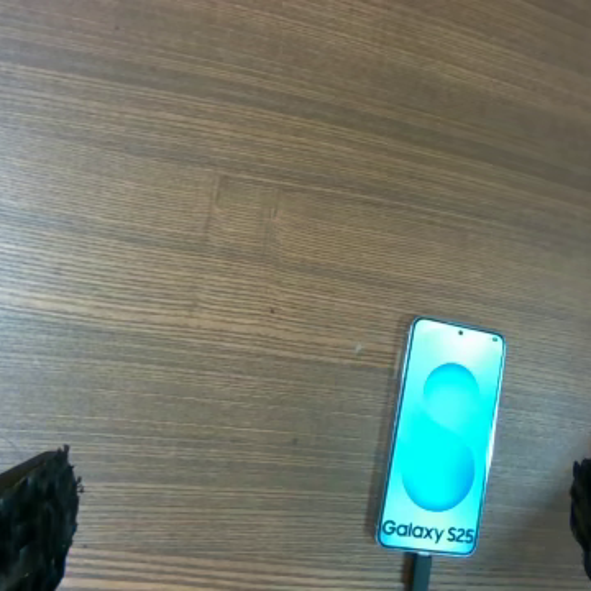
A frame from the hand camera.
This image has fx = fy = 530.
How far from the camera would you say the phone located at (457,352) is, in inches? 13.8 inches
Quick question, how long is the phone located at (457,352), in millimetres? 145 millimetres
